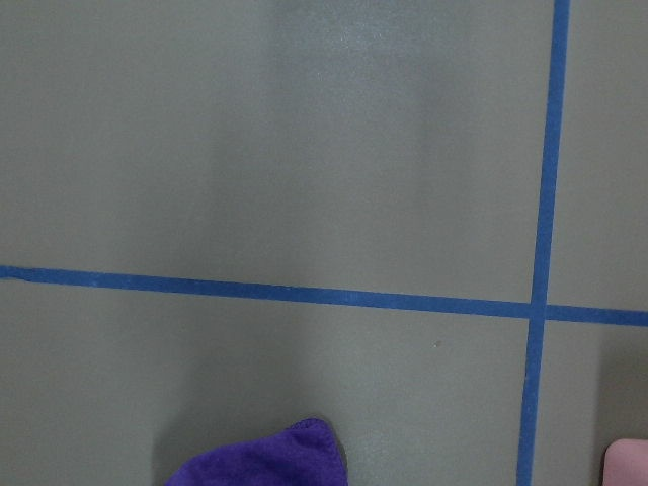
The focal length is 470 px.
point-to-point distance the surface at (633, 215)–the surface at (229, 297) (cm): 26.6
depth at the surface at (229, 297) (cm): 30.6
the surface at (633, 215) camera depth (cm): 30.0
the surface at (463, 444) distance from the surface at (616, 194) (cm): 18.9
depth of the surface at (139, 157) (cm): 30.6
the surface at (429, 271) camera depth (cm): 30.4
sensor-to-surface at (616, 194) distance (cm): 30.0
